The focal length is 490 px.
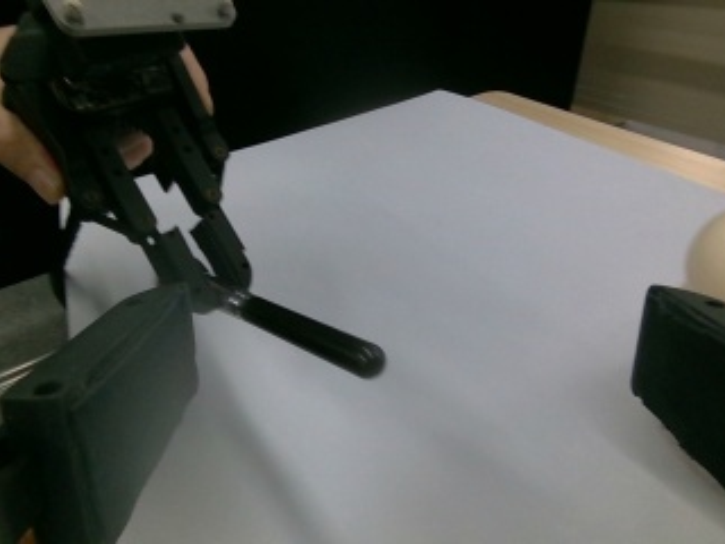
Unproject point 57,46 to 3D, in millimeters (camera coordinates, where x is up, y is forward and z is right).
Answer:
(84, 183, -114)

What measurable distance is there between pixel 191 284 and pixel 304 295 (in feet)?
0.466

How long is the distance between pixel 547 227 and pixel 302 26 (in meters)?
0.865

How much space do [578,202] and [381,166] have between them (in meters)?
0.195

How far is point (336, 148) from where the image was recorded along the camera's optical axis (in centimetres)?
55.5

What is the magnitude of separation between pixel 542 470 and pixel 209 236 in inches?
7.51

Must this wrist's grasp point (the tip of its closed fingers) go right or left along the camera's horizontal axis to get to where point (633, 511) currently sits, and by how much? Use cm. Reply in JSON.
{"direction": "right", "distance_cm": 10.7}

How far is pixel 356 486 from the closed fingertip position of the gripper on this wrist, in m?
0.155

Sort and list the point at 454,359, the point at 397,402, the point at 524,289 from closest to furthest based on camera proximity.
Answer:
1. the point at 397,402
2. the point at 454,359
3. the point at 524,289

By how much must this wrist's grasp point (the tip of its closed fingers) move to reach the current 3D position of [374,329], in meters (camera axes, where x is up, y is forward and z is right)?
(-0.031, 0.204, -0.002)

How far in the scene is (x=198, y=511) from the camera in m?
0.232

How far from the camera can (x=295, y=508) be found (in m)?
0.228

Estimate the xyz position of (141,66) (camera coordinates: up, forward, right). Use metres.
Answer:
(0.087, 0.209, -0.094)

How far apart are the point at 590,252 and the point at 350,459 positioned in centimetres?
23.2

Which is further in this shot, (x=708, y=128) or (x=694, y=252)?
(x=708, y=128)

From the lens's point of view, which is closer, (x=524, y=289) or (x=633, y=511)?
(x=633, y=511)

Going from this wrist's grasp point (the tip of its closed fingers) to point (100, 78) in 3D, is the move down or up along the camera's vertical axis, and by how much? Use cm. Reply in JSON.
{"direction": "up", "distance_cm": 8.5}

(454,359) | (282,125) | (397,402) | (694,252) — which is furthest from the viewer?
(282,125)

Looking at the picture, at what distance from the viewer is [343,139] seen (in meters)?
0.578

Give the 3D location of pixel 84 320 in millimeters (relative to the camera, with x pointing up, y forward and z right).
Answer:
(-35, 356, -200)

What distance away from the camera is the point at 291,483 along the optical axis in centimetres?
23.8

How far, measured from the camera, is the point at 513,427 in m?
0.249

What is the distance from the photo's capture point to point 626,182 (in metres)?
0.432

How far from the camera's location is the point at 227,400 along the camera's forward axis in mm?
284

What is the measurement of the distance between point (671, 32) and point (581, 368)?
5.011 feet

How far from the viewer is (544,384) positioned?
10.56 inches

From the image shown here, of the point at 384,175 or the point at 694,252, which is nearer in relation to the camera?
the point at 694,252
